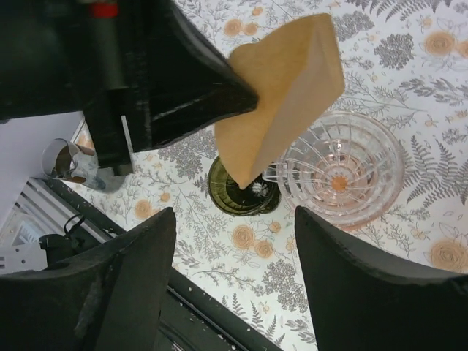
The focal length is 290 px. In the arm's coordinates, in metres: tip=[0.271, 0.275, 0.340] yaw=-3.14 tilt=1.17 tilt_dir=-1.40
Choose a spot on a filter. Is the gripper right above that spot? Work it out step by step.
Filter: at (285, 95)
Where the gripper would land: (315, 243)
Gap right in the image ~ 0.028 m (measured parallel to the ground, though from here the point appears left of the landing spot)
Gap up in the image ~ 0.071 m
Image right, in the arm's axes = (cos(yaw), sin(yaw)) = (cos(-3.14), sin(-3.14)) = (-1.000, -0.002)
Image up, in the arm's axes = (-sin(yaw), cos(yaw)) = (0.002, -1.000)
Move = gap right * image right + gap up * image up = 0.028 * (-1.000, -0.002) + 0.071 * (0.002, -1.000) = (-0.028, -0.071) m
Target = tip + move = (0.271, 0.275) + (-0.028, -0.071) = (0.243, 0.204) m
Length of the move = sqrt((-0.028)**2 + (-0.071)**2) = 0.076 m
Lined up (within 0.02 m)? 0.076 >= 0.02, so no
